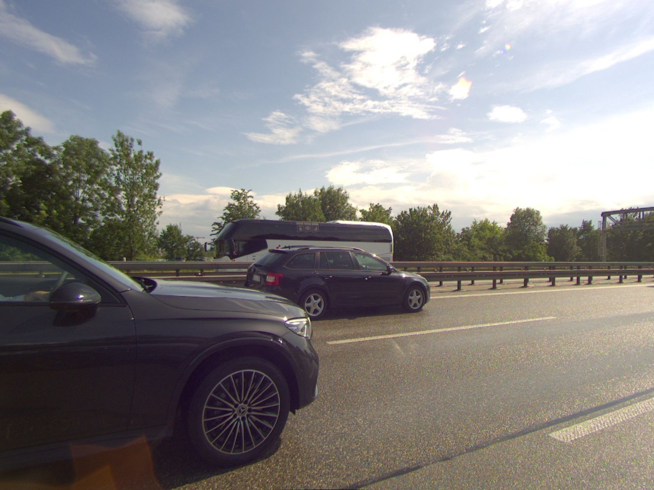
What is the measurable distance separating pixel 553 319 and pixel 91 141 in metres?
35.7

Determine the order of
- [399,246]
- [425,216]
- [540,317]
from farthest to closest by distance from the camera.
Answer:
[425,216] → [399,246] → [540,317]

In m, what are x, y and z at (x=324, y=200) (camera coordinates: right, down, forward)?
(-0.23, -4.73, 44.87)

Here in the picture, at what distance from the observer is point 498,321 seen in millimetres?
7899

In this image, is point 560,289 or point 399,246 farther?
point 399,246

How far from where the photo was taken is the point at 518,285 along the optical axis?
16.0m

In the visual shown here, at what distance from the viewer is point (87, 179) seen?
31.2 m

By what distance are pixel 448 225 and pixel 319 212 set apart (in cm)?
1880

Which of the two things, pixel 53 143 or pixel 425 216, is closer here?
pixel 53 143

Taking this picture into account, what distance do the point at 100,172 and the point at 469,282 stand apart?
31.1 meters

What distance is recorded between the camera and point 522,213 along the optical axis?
60460mm

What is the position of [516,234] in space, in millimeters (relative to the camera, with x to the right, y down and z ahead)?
(28122, -1432, 59577)

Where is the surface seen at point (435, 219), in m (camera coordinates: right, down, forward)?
(14.13, -3.18, 52.37)

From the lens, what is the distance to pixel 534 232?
61.0 meters

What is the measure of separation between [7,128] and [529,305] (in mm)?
38335

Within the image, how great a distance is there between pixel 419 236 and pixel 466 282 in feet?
92.3

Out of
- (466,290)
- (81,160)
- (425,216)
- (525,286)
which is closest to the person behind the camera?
(466,290)

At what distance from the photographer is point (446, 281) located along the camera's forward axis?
697 inches

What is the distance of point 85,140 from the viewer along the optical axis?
106 feet

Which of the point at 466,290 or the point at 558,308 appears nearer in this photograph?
the point at 558,308

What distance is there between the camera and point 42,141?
3317cm

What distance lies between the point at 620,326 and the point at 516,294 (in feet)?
15.1

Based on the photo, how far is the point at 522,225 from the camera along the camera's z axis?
60.1 m
